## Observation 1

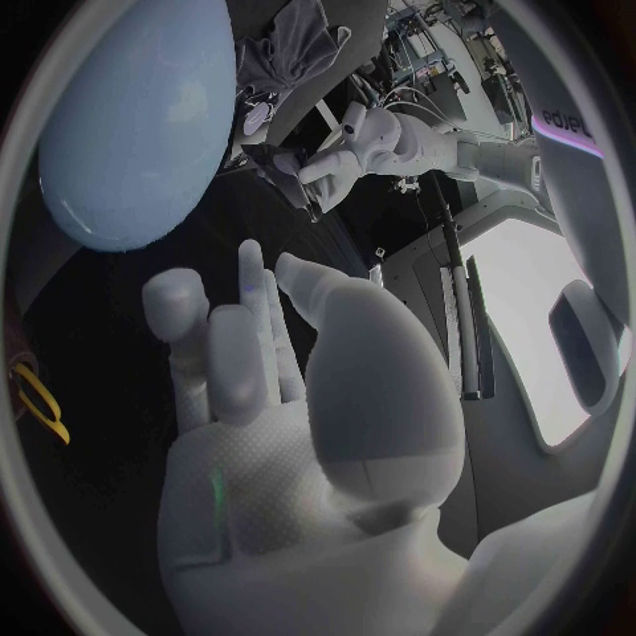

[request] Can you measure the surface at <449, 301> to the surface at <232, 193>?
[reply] 121.2 cm
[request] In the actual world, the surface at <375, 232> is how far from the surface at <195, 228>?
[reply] 287.3 cm
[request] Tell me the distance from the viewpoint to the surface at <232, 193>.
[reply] 94.7 cm
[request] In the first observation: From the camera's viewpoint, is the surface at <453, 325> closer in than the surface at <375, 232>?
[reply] yep
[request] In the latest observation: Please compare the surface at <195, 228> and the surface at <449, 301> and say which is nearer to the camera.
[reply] the surface at <449, 301>
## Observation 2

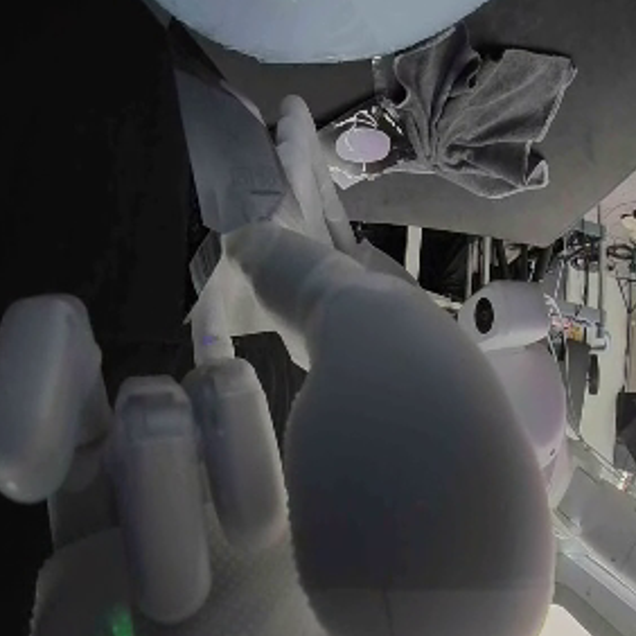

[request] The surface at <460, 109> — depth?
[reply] 31.9 cm
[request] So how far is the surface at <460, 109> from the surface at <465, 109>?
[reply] 0.9 cm
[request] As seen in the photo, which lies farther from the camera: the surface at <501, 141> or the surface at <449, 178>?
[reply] the surface at <449, 178>
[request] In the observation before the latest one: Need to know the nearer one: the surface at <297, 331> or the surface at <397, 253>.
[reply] the surface at <297, 331>
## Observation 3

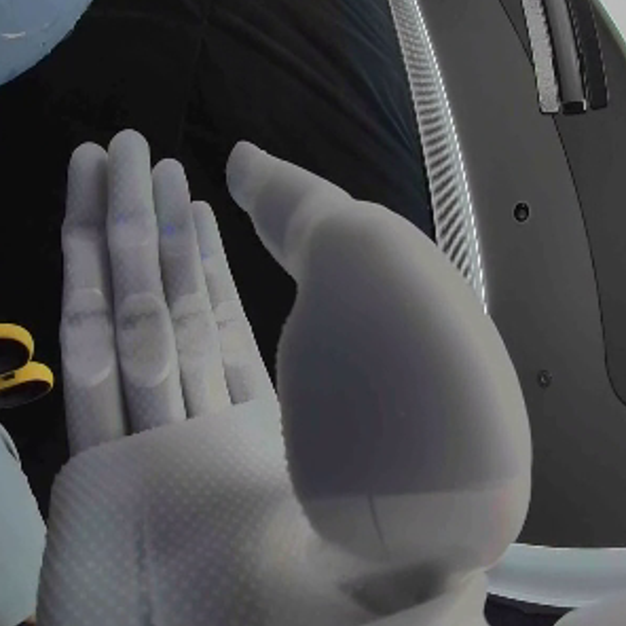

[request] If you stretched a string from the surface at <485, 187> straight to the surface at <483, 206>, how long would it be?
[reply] 8.3 cm
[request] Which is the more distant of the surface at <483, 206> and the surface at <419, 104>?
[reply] the surface at <419, 104>
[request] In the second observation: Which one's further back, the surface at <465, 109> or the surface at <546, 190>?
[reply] the surface at <546, 190>
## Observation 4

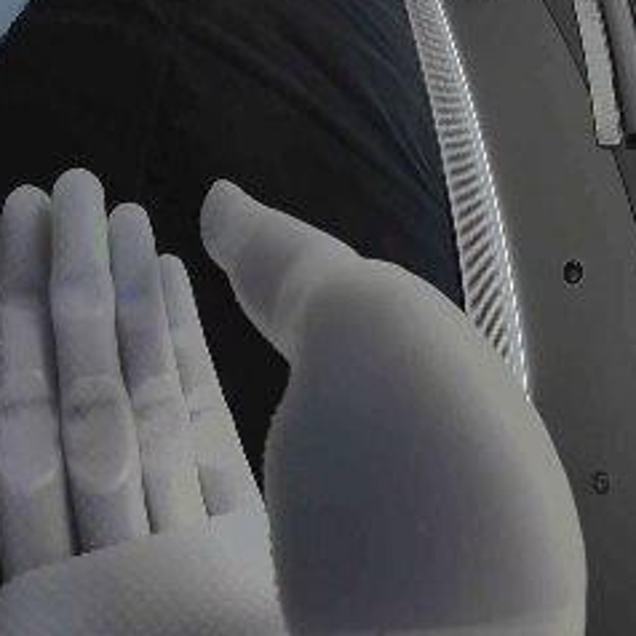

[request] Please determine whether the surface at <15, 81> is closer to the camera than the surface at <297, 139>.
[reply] yep
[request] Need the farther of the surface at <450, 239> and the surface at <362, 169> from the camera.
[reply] the surface at <450, 239>
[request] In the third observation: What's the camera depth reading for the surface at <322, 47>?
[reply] 105.5 cm
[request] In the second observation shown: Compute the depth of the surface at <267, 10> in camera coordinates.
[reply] 7.9 cm
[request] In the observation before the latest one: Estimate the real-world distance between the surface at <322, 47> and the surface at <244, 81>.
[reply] 54.5 cm
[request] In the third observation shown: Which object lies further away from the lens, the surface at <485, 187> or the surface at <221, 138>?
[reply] the surface at <485, 187>
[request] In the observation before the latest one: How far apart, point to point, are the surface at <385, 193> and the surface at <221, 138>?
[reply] 74.9 cm
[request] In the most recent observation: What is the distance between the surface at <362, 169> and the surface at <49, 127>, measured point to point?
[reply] 93.5 cm
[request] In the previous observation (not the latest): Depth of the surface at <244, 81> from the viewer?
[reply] 76.0 cm
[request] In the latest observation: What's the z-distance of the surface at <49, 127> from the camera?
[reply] 54.1 cm
